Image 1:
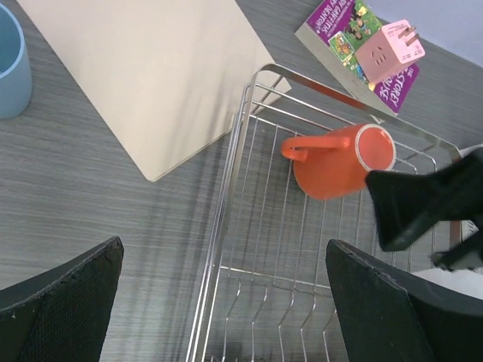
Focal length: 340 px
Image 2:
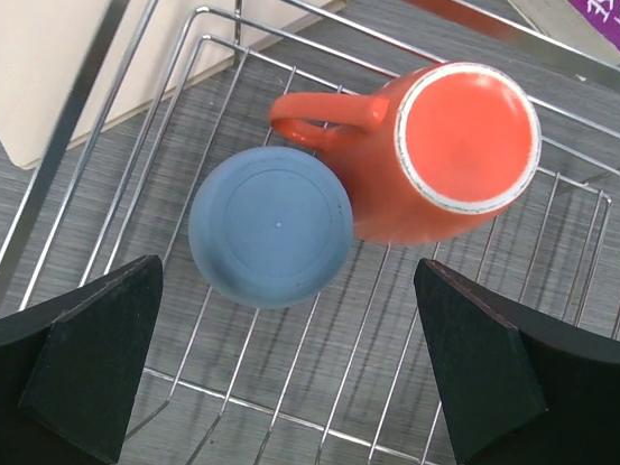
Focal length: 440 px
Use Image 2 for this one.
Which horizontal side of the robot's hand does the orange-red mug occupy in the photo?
right
